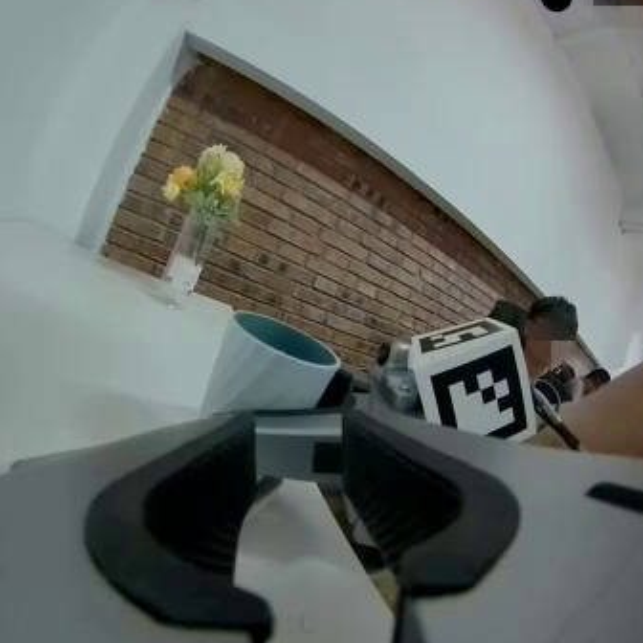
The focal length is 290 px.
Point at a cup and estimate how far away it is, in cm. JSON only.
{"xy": [268, 368], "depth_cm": 15.8}
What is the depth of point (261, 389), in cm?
16.1
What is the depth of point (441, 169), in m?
1.008
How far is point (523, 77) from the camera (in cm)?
110.6
